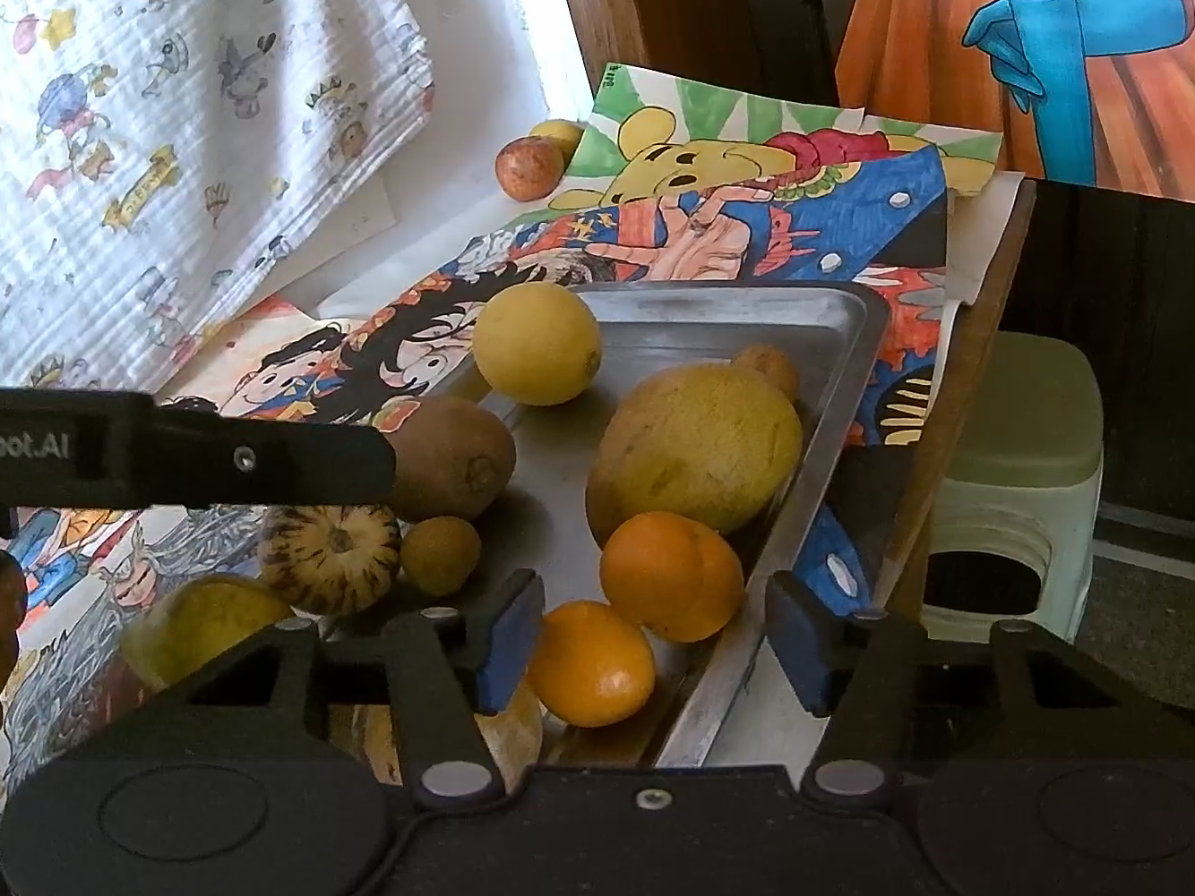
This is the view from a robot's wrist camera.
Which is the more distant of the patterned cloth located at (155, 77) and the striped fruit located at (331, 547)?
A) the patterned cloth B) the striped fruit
A
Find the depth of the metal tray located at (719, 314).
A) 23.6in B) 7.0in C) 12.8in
C
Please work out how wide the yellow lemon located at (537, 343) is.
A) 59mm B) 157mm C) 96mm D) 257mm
A
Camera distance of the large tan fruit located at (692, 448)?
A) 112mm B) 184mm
B
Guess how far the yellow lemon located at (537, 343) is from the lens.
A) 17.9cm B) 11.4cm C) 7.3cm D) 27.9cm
D
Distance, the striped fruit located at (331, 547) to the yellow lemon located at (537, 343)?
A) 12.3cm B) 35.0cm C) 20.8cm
A
